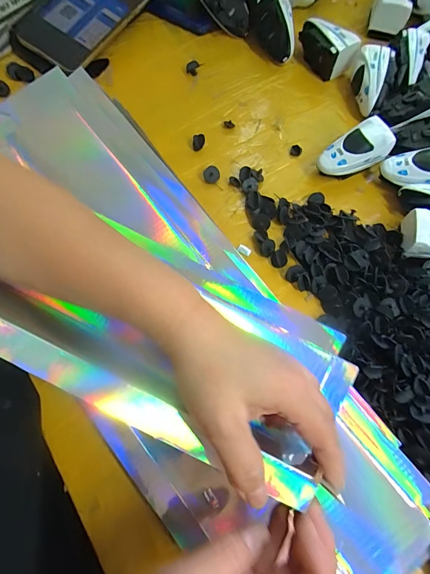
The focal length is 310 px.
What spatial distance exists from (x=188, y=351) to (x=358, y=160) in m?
0.270

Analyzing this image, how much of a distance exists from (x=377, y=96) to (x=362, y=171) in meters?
0.085

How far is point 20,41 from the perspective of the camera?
0.344 meters

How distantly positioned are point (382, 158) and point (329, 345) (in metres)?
0.211

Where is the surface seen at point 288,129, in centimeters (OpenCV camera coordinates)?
(8.5, -18.1, 36.1)

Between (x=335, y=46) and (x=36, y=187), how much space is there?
35.6cm

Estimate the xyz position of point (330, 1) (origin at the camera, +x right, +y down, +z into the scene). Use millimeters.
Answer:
(158, -389, 429)

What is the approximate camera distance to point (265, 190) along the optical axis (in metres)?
0.339

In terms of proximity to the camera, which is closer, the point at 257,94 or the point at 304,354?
the point at 304,354

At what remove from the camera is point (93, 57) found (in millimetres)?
359

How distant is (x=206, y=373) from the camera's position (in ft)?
0.580

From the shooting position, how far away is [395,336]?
27.8cm

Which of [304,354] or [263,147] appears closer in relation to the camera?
[304,354]

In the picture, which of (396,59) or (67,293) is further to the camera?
(396,59)

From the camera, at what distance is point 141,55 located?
38.1 cm

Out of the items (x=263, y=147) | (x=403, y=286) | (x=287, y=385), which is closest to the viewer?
(x=287, y=385)

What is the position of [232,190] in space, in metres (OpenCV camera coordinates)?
(0.019, -0.103, 0.336)

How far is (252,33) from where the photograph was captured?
39.3cm

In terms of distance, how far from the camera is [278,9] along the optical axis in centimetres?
35.9

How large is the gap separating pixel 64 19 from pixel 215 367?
1.383ft

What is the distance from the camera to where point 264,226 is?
1.046ft

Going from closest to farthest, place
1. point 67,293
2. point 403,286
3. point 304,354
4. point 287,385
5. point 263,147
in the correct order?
point 287,385
point 67,293
point 304,354
point 403,286
point 263,147

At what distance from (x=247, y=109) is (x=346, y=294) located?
244 millimetres
